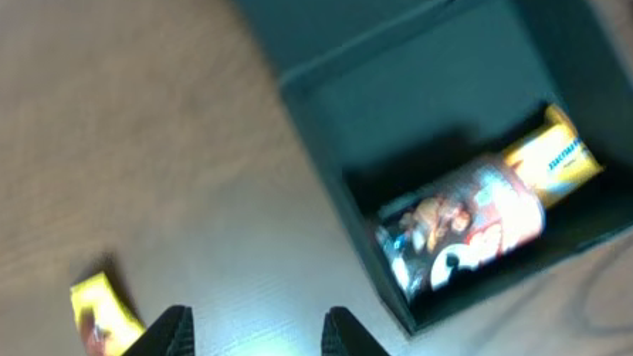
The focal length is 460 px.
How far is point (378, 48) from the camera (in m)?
0.340
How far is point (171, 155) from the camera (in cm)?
37.9
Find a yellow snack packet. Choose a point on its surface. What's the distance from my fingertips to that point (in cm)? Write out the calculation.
Where the fingertips would meet: at (251, 329), depth: about 9.5 cm
Yellow snack packet: at (552, 160), depth: about 33.4 cm
Ahead = object depth - fingertip depth = 33.4 - 9.5 = 23.9 cm
Right of the fingertips: about 21.8 cm
Down from the fingertips: about -3.8 cm
Total distance = sqrt(ahead^2 + right^2 + down^2) = sqrt(23.9^2 + 21.8^2 + (-3.8)^2) = 32.6 cm
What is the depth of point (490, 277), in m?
0.304
